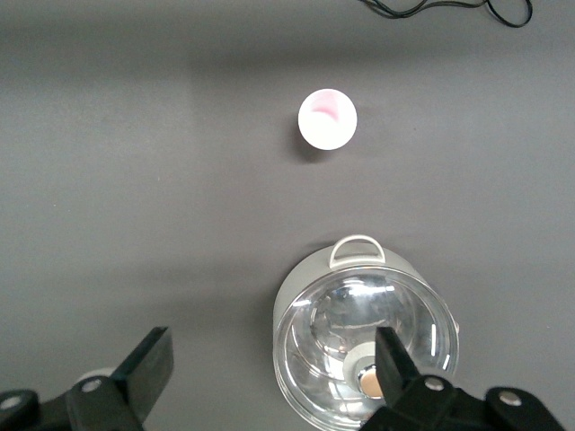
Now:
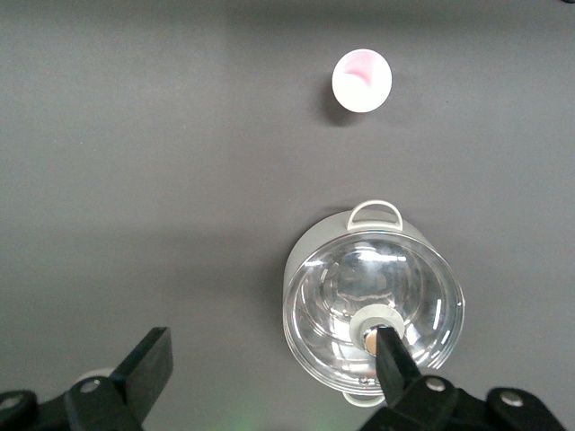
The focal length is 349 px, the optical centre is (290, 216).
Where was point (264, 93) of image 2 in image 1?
[235, 138]
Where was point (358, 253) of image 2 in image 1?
[345, 288]
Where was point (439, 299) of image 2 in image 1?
[433, 326]
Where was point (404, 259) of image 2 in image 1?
[392, 288]
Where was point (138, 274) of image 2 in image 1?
[124, 332]
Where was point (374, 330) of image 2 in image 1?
[368, 371]
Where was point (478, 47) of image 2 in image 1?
[437, 74]
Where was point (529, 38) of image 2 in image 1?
[484, 62]
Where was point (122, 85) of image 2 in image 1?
[92, 144]
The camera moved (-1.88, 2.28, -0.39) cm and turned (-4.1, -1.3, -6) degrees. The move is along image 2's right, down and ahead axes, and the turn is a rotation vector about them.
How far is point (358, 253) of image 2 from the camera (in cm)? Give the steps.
Match in image 1: (345, 288)
Lens distortion: small
Without the rotation = (345, 288) rotated by (4.1, 1.3, 6) degrees = (346, 268)
Shift in y = 268 - 253 = 15 px
Pixels from centre = 268 - 216 = 52 px
Depth = (focal length * move down - pixels from centre * move ahead) / shift = (349 * 2.28 - 52 * (-0.39)) / 15 = (795.72 - (-20.28)) / 15 = 816 / 15 = 54.4 cm
